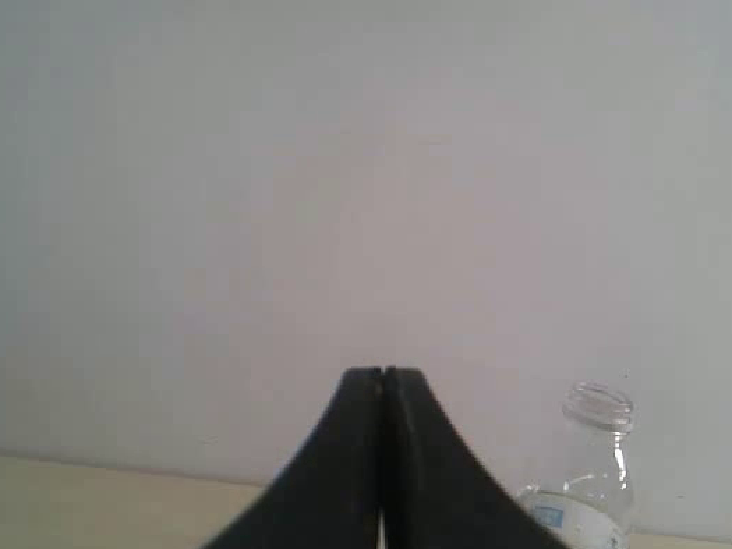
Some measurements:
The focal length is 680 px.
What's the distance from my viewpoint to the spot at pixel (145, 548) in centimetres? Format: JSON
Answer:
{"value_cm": 54.2}
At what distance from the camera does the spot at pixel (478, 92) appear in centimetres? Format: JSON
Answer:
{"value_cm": 55.4}
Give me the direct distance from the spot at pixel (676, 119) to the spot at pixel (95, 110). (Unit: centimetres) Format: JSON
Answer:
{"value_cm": 47.4}
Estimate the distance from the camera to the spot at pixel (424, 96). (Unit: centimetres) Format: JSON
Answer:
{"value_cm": 55.5}
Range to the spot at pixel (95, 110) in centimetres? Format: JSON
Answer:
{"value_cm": 55.0}
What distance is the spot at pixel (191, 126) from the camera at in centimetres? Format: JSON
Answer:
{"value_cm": 55.6}
